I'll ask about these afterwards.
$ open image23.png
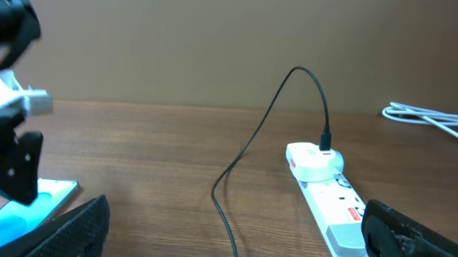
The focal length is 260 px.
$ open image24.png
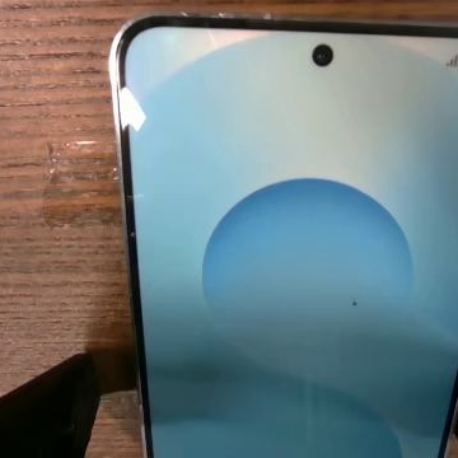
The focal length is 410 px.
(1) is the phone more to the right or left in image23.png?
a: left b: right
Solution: a
